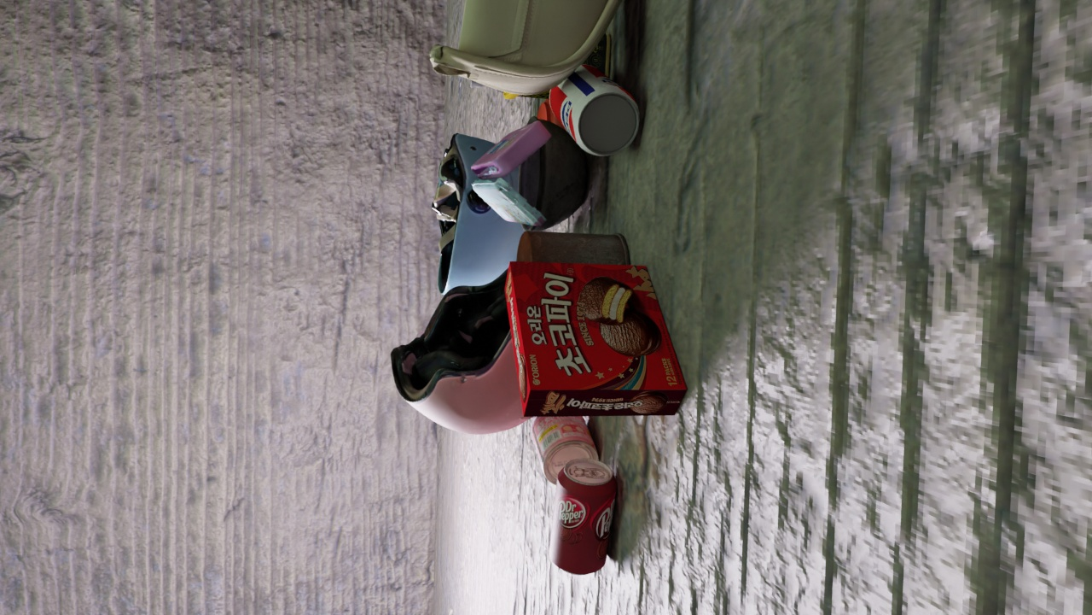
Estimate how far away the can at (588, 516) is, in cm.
83.9
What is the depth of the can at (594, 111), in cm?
81.8
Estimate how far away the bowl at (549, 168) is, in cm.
99.4
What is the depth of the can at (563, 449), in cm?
91.7
